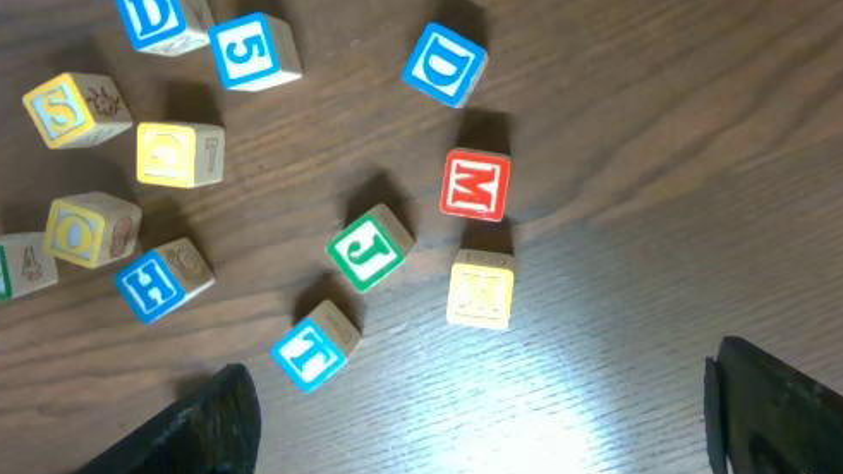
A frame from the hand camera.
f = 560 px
Operator: Checking alignment with the yellow cube near (182, 148): does the arm go left or right?
Robot: Left.
Operator: Tell me how far the end effector's fingertips are from the block near (311, 352).
Robot: 0.210 meters.
Operator: Advance the TCP 0.3 meters along its approach direction: would it remain short of the yellow cube near (182, 148)?
Robot: No.
